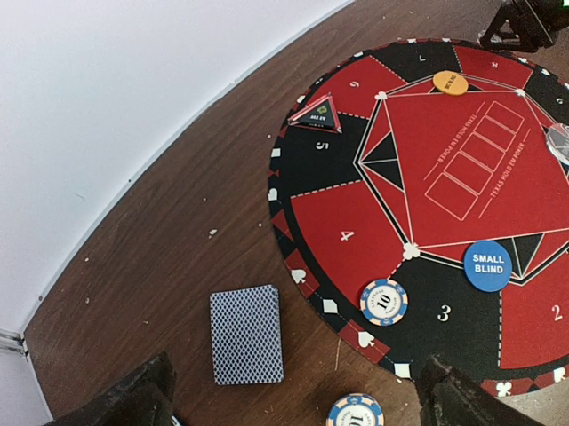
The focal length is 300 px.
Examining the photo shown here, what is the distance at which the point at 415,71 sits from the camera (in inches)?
14.04

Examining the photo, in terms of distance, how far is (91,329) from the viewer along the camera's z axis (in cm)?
30.5

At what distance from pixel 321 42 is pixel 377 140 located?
24.9 centimetres

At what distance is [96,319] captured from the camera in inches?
12.18

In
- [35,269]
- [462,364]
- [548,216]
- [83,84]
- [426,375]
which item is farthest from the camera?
[35,269]

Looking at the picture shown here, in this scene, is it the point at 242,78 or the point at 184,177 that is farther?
the point at 242,78

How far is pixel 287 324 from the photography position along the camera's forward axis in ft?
0.843

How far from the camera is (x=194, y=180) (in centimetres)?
36.4

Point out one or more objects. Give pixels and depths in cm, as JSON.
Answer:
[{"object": "tabletop", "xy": [151, 240], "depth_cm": 33.9}, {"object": "blue disc", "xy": [487, 265], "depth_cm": 22.6}, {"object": "deck", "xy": [246, 335], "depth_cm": 24.6}]

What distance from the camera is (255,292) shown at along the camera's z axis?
0.261 metres

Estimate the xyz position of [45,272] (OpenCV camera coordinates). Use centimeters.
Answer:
(-40.0, 8.1, 36.7)

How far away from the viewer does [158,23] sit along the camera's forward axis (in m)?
0.314

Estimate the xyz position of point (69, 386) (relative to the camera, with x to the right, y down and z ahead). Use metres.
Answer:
(-0.292, 0.215, 0.275)

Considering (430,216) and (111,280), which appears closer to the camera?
(430,216)

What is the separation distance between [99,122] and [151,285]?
23.2 cm

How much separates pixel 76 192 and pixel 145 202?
0.119 metres

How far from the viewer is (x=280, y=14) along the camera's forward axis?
1.438 ft

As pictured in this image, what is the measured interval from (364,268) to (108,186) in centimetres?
38.3
